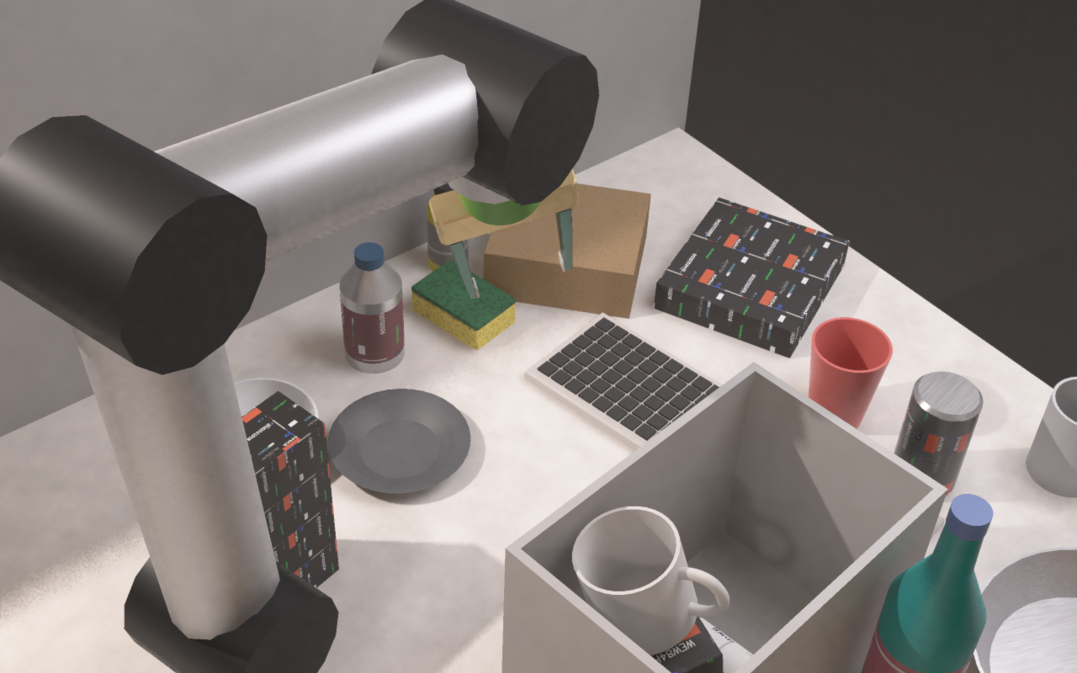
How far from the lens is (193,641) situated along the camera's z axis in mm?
1041

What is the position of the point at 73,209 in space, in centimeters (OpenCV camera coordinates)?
(-24.5, -6.7, 76.3)

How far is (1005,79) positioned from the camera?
3207mm

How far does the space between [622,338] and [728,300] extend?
12.5cm

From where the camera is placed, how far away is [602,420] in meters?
1.49

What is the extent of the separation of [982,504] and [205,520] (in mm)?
546

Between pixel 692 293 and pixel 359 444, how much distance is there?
16.02 inches

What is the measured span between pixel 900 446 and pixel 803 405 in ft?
0.79

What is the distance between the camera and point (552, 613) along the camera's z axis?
1.10 m

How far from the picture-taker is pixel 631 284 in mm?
1588

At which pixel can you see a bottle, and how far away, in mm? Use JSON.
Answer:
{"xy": [372, 312], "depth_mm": 1486}

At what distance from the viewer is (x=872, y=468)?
1202 millimetres

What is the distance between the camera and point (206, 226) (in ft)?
2.54

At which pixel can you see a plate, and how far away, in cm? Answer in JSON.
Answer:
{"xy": [399, 441], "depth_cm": 147.1}

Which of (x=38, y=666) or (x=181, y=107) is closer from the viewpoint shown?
(x=38, y=666)

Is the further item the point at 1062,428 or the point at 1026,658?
the point at 1062,428

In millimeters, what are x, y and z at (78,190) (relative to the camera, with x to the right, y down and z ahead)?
(-244, -77, 767)

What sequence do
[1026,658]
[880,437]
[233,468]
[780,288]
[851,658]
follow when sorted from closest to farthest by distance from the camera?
1. [233,468]
2. [851,658]
3. [1026,658]
4. [880,437]
5. [780,288]

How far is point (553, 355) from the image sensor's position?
1556 mm
